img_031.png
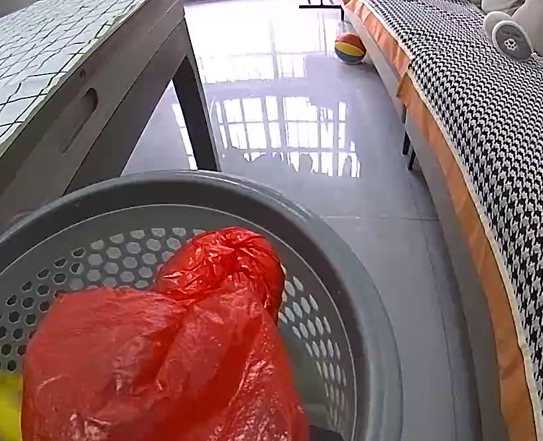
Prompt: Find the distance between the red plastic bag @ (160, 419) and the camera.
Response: 71 mm

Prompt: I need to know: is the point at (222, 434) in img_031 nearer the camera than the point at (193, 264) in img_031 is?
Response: Yep

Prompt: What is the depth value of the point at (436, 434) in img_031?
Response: 756 mm

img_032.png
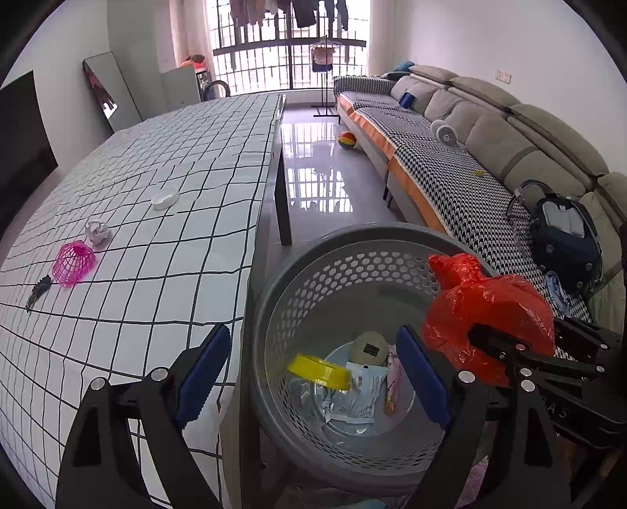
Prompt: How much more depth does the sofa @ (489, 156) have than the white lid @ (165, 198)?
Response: 691 mm

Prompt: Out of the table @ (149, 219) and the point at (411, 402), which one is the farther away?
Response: The point at (411, 402)

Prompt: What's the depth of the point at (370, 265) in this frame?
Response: 295 mm

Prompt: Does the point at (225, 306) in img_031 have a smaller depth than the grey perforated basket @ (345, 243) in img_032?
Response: Yep

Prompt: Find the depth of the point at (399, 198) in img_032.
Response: 1174 mm

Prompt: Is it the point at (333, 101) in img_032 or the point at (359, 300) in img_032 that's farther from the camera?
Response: The point at (333, 101) in img_032

